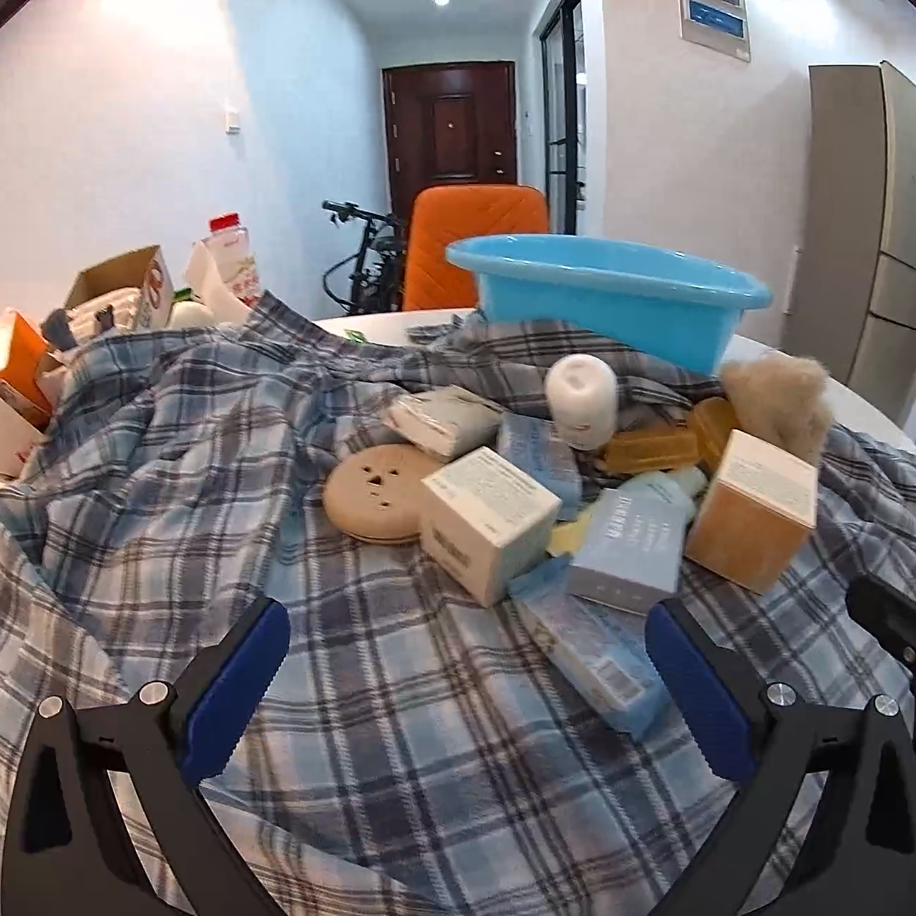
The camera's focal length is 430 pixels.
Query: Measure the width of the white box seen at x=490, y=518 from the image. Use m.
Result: 0.063 meters or so.
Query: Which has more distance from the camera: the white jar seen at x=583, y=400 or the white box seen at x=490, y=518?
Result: It's the white jar.
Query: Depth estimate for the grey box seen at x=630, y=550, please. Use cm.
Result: I'd estimate 18.2 centimeters.
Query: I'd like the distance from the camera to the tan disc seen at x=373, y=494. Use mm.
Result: The camera is 249 millimeters from the tan disc seen at x=373, y=494.
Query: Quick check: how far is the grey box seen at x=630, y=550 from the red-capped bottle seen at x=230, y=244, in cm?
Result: Straight line: 52.9 centimeters.
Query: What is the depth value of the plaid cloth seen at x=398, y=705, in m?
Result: 0.166 meters, roughly.
